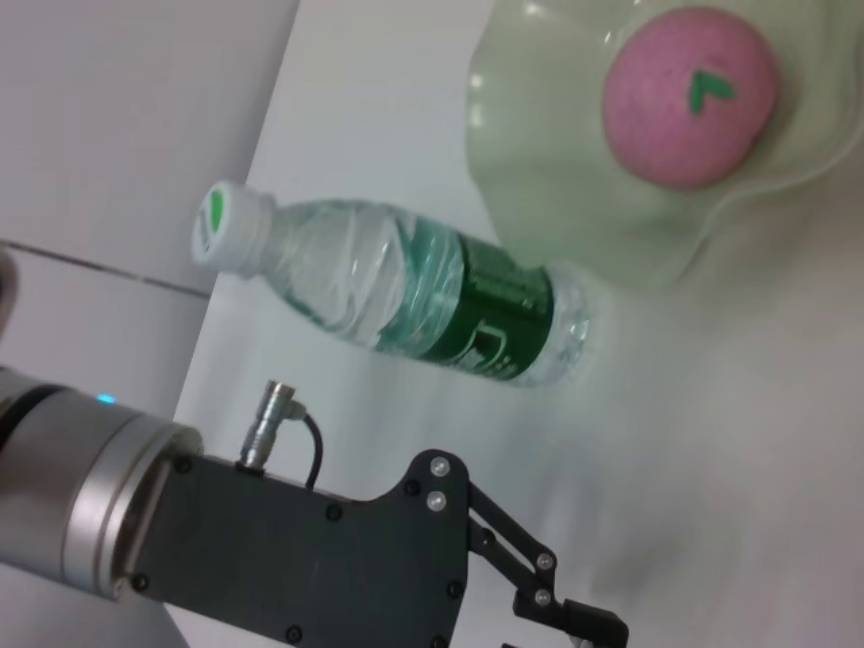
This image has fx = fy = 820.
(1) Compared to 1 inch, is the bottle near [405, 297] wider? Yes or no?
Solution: yes
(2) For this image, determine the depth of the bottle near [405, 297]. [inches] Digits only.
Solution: 12.6
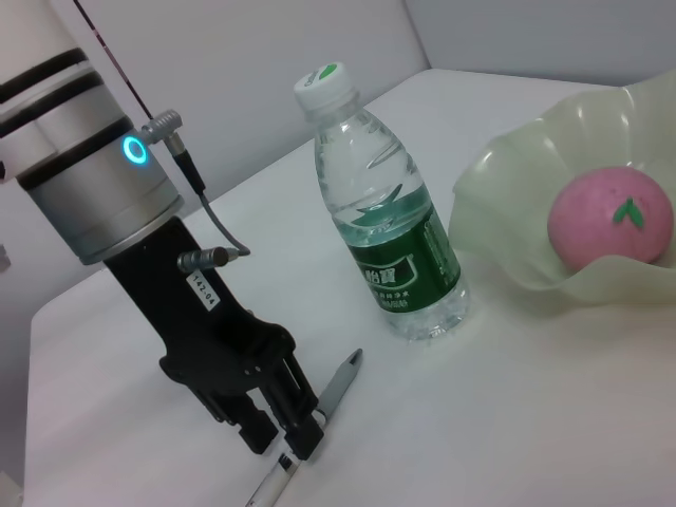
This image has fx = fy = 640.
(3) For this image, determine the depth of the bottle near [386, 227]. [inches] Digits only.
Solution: 14.5
